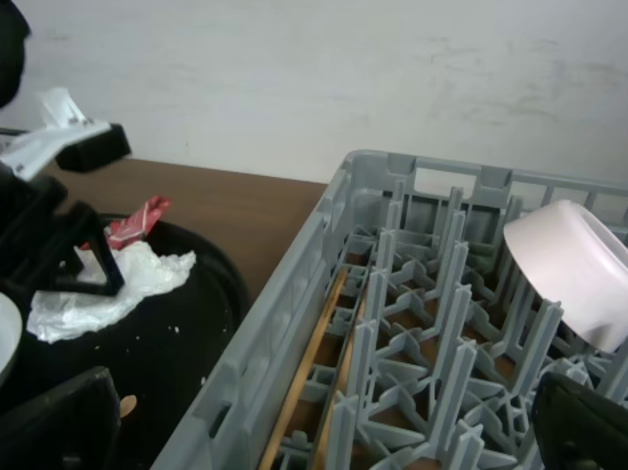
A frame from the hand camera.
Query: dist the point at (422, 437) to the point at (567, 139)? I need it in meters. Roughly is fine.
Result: 0.46 meters
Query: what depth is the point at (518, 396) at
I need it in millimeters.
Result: 290 millimeters
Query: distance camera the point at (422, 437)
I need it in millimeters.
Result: 258 millimeters
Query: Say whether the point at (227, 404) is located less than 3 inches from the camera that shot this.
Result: no
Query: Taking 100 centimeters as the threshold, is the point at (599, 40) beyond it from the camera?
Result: no
